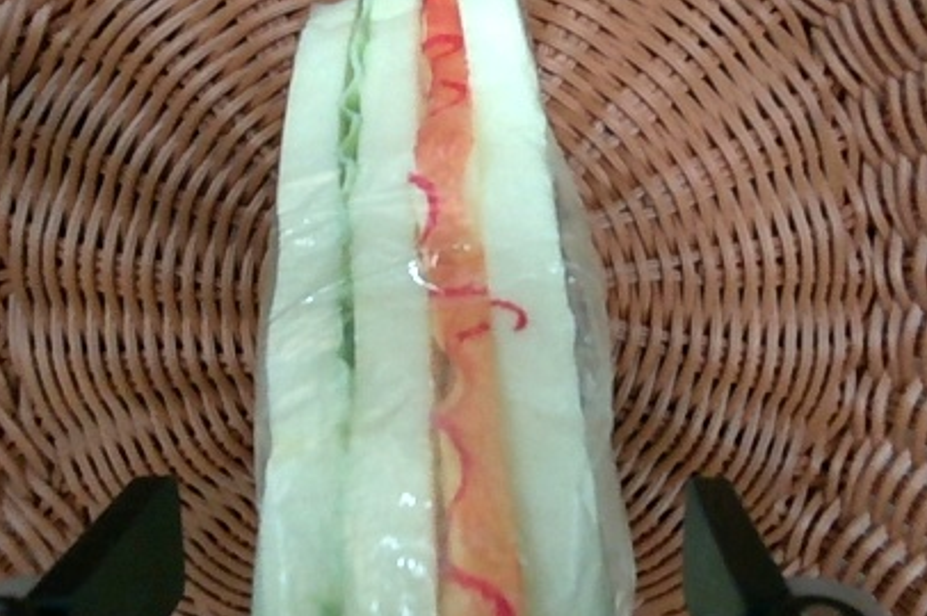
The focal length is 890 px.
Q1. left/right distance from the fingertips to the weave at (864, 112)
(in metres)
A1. 0.096 m right

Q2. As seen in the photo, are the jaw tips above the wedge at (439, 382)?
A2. no

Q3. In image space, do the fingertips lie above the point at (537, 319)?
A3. no

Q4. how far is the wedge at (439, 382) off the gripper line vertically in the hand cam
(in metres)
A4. 0.034 m up

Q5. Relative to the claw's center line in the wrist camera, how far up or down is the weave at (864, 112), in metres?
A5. 0.068 m up

